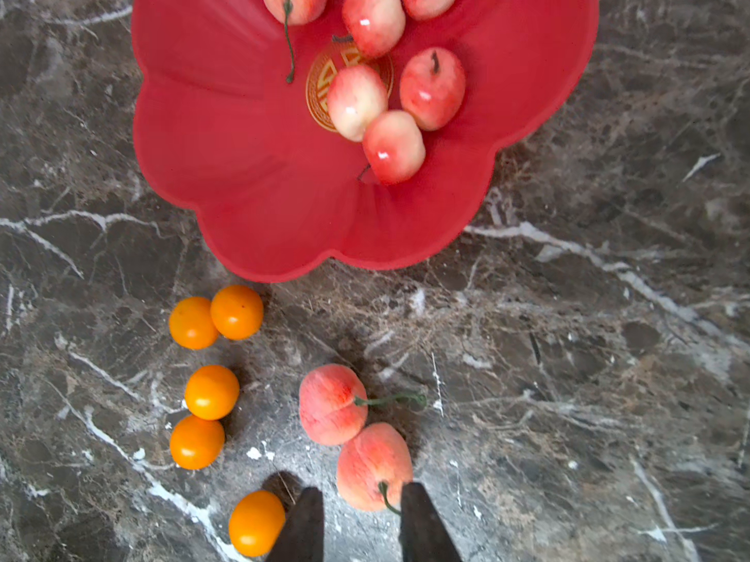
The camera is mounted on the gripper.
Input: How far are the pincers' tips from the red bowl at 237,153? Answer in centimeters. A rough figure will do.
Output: 22 cm
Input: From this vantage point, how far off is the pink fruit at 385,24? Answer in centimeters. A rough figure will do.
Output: 19 cm
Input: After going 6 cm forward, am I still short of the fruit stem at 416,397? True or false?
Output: true
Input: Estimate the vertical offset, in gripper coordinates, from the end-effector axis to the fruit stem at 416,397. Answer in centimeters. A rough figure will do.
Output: 5 cm down
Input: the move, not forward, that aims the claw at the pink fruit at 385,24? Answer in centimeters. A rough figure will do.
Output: 1 cm right; 13 cm up
